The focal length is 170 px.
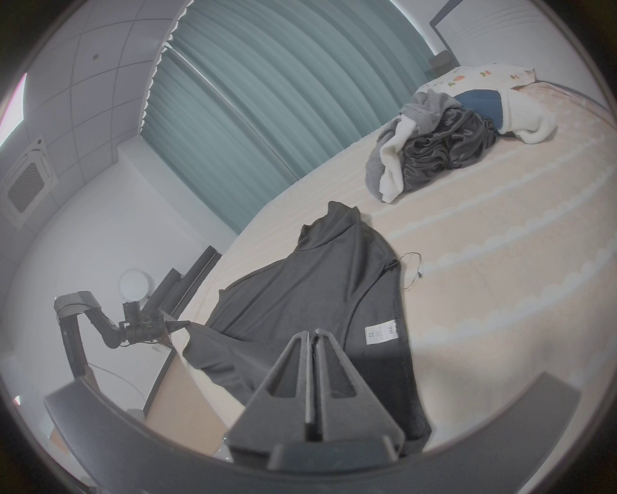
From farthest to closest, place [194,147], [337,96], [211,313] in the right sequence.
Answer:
[194,147]
[337,96]
[211,313]

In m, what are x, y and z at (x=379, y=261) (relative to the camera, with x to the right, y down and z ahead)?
(0.097, 0.020, 0.216)

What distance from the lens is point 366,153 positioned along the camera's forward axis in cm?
63.6

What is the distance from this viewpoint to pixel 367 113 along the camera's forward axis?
111.2 centimetres

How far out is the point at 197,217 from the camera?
2341 mm

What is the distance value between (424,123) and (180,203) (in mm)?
2990

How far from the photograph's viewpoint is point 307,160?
1573mm

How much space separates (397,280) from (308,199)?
23.66 inches

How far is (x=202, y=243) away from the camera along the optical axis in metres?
2.363

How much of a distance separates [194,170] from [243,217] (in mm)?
1052

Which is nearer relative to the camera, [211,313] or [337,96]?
[211,313]

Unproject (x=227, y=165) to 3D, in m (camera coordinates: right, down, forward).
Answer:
(-1.040, -1.048, 1.887)

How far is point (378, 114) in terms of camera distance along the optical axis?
3.573ft

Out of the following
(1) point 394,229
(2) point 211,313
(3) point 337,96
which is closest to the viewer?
(1) point 394,229

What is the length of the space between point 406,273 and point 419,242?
50mm

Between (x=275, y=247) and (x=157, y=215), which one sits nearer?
(x=275, y=247)

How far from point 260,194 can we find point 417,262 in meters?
2.154

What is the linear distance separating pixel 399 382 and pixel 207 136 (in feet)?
8.207

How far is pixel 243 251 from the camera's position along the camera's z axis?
32.68 inches

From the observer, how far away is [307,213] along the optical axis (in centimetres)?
58.1

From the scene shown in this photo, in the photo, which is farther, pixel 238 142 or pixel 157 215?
pixel 157 215

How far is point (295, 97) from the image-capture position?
46.94 inches

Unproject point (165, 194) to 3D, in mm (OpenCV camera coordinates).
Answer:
(-2209, -818, 2017)
